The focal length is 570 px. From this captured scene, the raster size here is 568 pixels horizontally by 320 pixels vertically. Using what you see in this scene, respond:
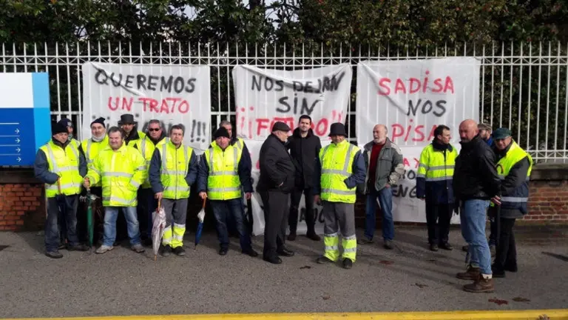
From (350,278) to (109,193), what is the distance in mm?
3211

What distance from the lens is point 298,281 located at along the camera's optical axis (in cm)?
612

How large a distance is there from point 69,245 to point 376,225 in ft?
14.4

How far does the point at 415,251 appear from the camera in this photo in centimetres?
744

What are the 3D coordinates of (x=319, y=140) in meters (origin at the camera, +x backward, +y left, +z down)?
(-8.00, -0.51, -0.28)

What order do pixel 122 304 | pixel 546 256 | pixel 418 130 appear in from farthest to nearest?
pixel 418 130
pixel 546 256
pixel 122 304

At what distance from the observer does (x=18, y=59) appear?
8.34 m

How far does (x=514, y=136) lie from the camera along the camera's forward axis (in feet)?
29.7

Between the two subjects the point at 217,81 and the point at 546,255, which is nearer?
the point at 546,255

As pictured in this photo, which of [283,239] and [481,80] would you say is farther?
[481,80]

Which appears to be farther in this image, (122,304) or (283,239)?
(283,239)

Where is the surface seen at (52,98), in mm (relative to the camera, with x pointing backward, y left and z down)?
(-8680, 3550, -946)

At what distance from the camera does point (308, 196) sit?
314 inches

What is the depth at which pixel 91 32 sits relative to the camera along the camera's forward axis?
9102mm

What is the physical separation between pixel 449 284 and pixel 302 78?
148 inches

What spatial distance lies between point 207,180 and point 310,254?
1634 millimetres

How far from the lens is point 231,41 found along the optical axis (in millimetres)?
9305

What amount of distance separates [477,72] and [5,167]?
7141 millimetres

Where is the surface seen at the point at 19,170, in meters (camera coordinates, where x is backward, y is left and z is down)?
(-8.29, 3.87, 0.16)

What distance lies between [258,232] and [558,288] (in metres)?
4.02

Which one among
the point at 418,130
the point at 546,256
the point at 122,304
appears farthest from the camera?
the point at 418,130

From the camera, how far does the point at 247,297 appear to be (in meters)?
5.62

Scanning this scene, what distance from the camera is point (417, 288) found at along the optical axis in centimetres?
591
